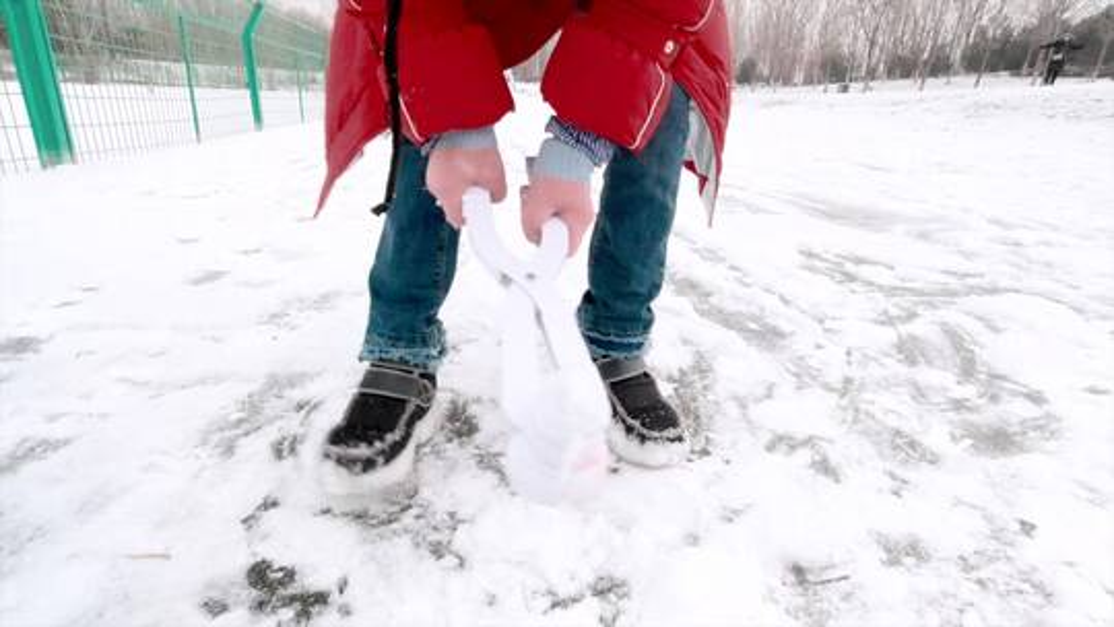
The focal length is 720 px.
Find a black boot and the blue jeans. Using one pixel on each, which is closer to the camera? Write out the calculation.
Black boot: pixel (380, 430), depth: about 99.7 cm
Blue jeans: pixel (609, 256), depth: about 116.2 cm
Compare the depths: 99.7 < 116.2
Answer: black boot
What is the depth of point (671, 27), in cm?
94.3
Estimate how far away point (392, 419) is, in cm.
101.9
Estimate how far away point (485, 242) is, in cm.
83.0
